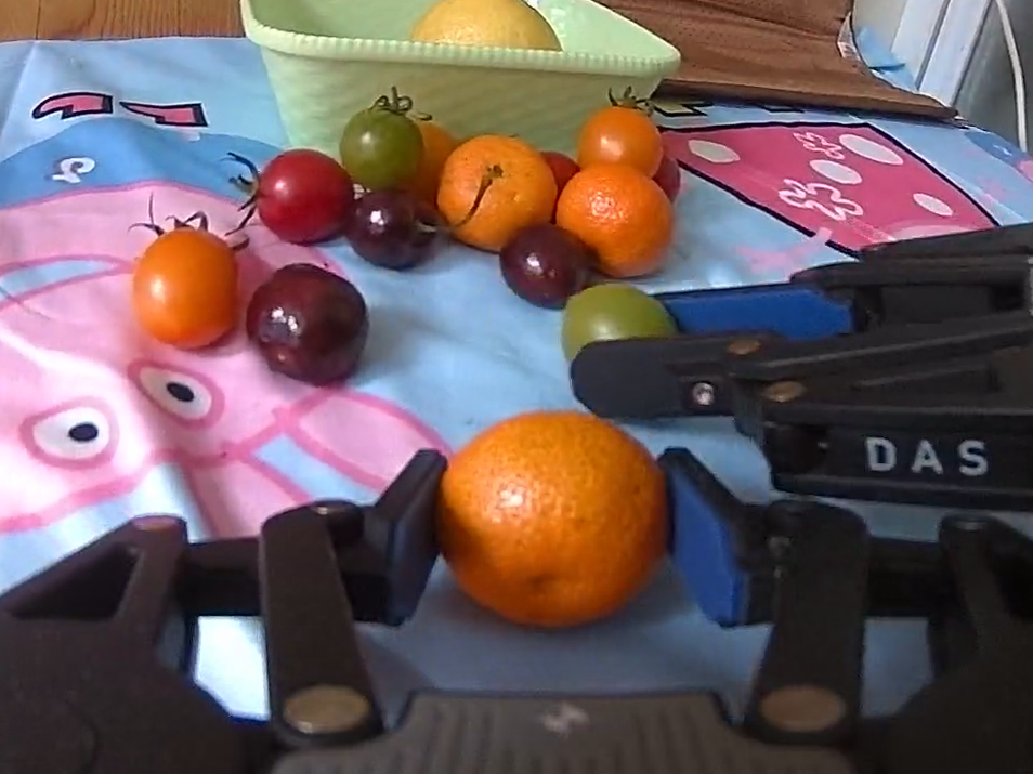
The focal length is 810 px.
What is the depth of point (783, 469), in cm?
12.8
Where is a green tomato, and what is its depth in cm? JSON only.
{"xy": [606, 319], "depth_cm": 19.3}
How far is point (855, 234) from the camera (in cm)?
33.3
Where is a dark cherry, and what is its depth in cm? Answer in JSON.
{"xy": [309, 323], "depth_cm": 18.0}
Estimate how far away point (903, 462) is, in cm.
11.4
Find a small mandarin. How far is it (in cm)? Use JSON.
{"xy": [552, 517], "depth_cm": 12.2}
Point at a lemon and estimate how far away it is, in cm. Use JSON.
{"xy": [487, 20], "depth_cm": 30.3}
